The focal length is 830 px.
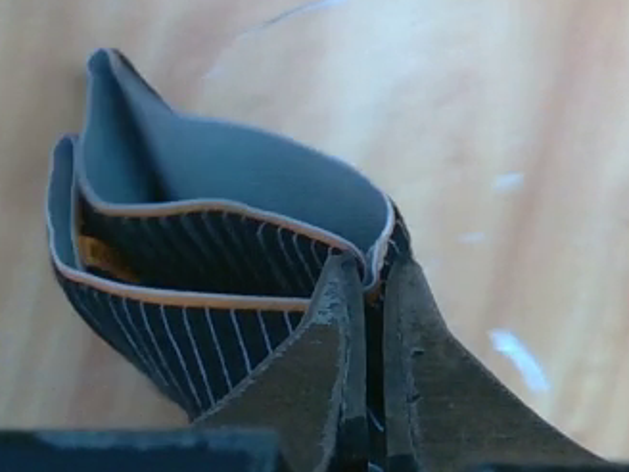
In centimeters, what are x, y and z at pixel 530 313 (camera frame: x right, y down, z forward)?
(8.6, 3.1, 32.5)

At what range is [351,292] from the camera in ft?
0.409

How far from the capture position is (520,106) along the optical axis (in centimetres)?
31.1

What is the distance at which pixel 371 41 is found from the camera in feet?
0.956

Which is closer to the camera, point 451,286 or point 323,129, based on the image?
point 323,129

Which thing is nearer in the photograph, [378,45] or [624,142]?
[378,45]

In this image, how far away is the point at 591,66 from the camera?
1.043ft

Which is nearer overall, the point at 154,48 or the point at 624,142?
the point at 154,48

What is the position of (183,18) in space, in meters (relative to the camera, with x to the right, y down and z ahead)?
(-0.043, -0.072, 0.273)

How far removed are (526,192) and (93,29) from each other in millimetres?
168

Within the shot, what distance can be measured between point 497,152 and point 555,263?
0.052 metres

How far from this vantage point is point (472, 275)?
1.036 feet

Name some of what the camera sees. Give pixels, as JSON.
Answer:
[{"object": "black underwear", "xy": [190, 267]}]

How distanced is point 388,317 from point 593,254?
240 mm

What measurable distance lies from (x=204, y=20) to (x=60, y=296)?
101 millimetres

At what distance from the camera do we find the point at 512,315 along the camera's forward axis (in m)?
0.323

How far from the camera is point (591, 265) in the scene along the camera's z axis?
330mm

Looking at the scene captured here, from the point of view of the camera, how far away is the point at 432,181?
1.002 ft
